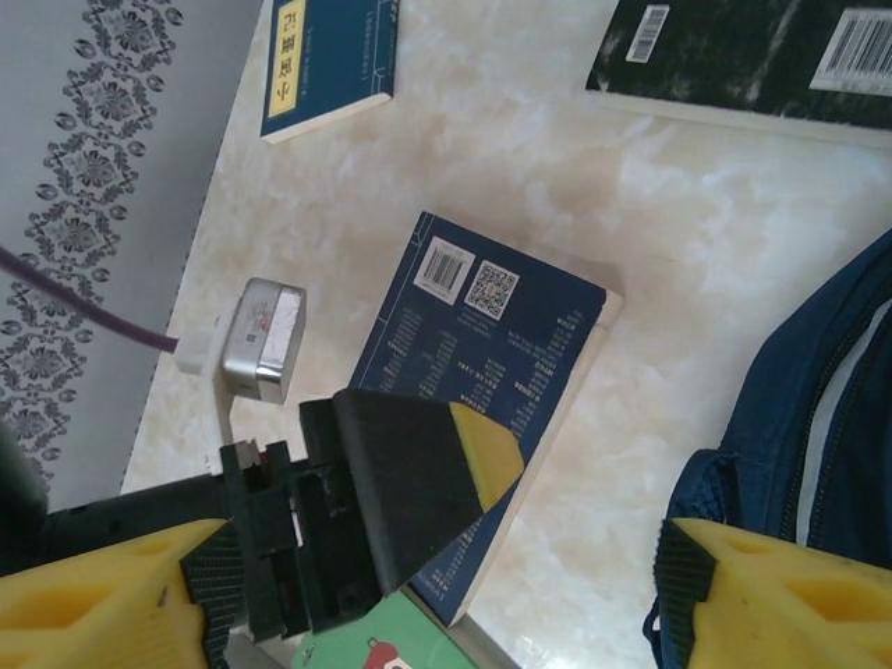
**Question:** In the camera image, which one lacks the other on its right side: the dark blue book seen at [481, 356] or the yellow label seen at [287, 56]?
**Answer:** The dark blue book

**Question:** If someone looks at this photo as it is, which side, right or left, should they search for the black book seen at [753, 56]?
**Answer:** Right

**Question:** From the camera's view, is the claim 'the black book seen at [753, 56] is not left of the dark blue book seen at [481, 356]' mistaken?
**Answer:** No

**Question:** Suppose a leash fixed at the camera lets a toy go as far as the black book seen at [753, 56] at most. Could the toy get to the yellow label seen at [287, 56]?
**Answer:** No

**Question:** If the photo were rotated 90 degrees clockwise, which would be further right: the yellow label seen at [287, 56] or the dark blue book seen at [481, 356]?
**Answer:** The yellow label

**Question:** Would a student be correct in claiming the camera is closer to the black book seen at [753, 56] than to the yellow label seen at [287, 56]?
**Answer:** Yes

